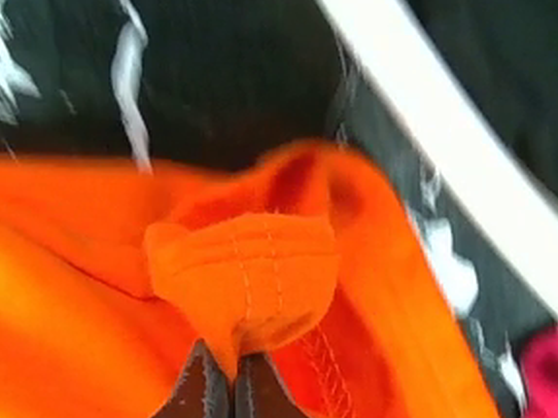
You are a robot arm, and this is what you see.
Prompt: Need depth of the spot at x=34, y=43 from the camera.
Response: Somewhere near 23.0 centimeters.

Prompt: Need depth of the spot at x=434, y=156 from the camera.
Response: Somewhere near 15.1 centimeters.

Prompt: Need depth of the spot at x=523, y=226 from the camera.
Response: Somewhere near 15.6 centimeters.

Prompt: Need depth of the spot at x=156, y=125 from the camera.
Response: Somewhere near 23.7 centimeters.

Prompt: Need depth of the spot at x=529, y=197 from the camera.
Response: Somewhere near 15.5 centimeters.

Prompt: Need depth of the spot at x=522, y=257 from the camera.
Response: Somewhere near 15.7 centimeters.

